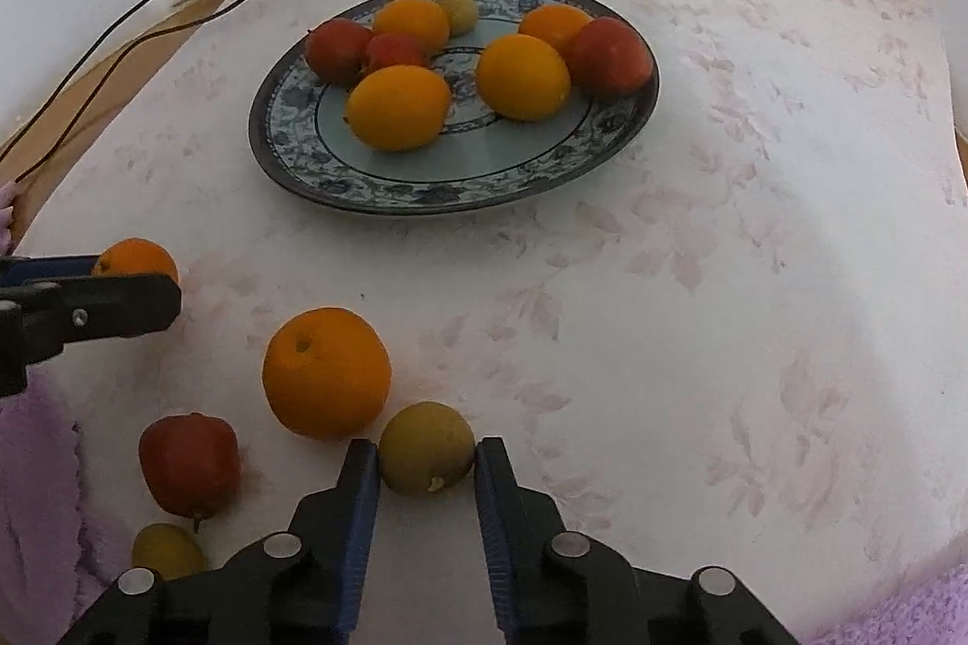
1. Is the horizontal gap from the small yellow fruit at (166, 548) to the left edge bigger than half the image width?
no
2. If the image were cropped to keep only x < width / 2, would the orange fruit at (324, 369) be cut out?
no
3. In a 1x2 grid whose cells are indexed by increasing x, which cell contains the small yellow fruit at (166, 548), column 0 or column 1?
column 0
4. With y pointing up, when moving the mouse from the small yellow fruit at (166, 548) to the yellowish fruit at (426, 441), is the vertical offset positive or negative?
positive
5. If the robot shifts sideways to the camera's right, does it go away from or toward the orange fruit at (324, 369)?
away from
